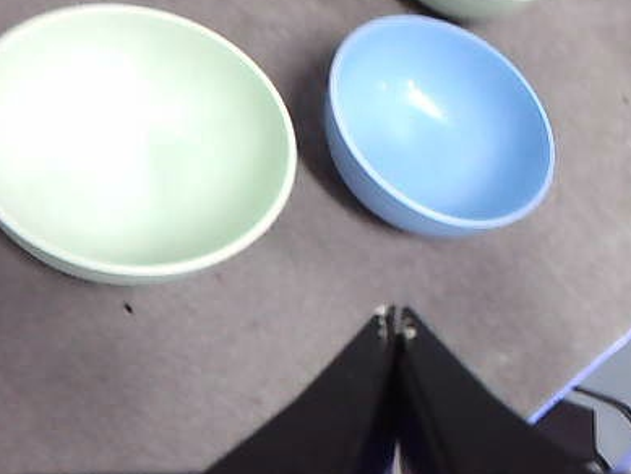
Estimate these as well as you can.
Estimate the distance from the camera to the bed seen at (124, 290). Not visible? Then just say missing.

missing

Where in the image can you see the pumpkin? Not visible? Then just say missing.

missing

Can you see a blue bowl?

yes

